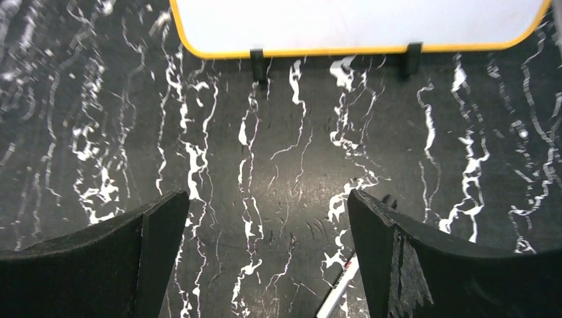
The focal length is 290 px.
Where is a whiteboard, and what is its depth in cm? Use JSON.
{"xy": [293, 28], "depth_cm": 27.8}
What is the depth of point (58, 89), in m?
0.341
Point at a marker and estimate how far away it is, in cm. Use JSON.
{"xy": [344, 284], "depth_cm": 26.8}
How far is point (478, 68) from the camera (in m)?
0.310
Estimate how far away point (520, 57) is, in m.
0.309
